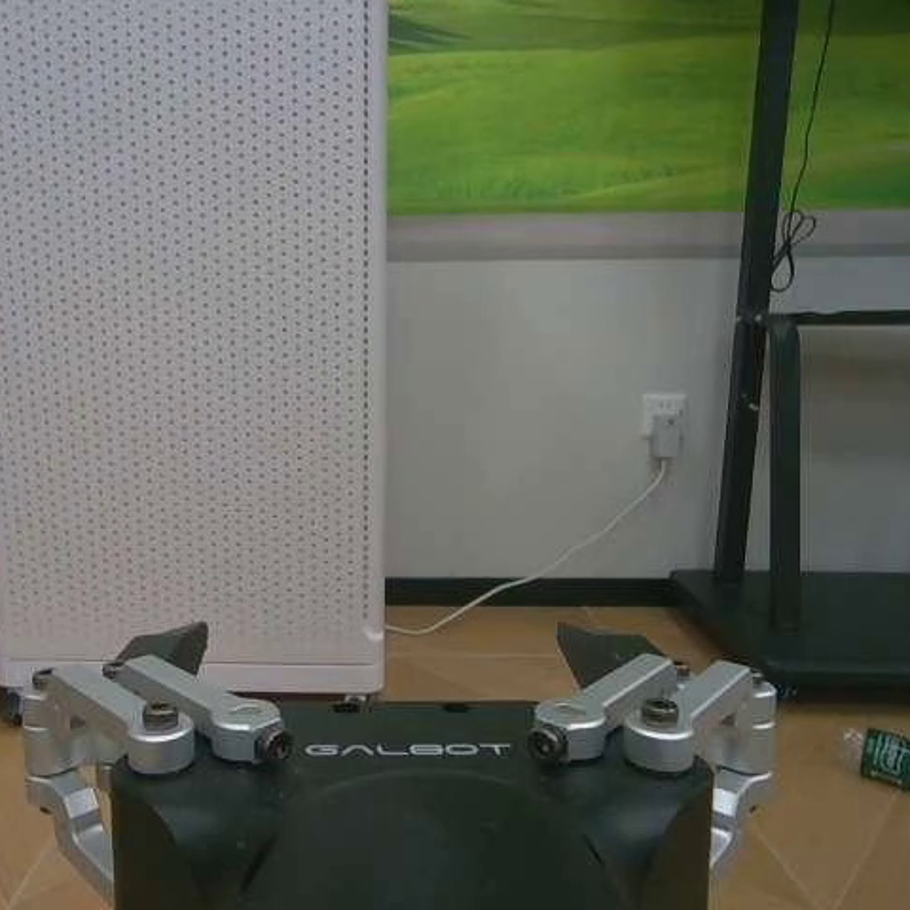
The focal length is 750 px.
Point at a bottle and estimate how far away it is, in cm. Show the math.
Pixel: (884, 757)
Opposite edges: (890, 783), (904, 738)
Size in pixels = sqrt((904 - 890)**2 + (783 - 738)**2) = 47 px
Real size ~ 5.9 cm
Depth = focal length * real size / size in pixels = 750 * 5.9 / 47 = 94.1 cm
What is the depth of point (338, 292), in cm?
95.3
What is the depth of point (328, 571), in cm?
102.0
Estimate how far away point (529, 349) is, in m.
1.449
